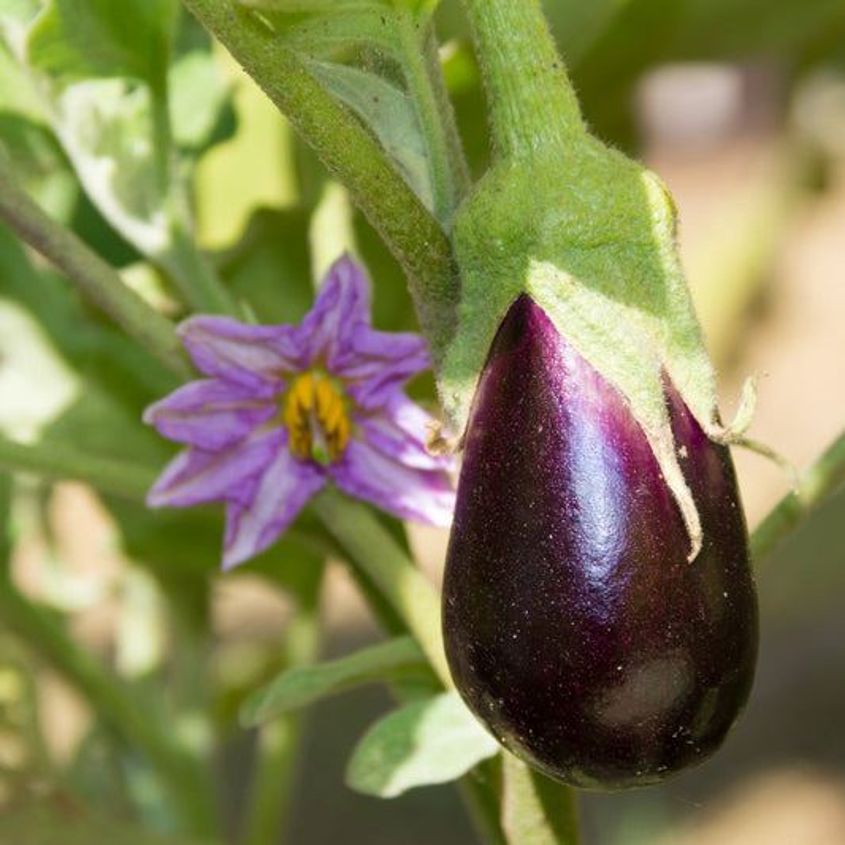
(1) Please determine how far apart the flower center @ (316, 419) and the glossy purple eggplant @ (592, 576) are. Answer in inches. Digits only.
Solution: 3.7
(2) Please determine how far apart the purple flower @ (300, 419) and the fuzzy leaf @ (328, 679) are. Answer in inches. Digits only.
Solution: 2.1
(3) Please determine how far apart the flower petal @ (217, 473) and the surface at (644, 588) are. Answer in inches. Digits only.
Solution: 4.1
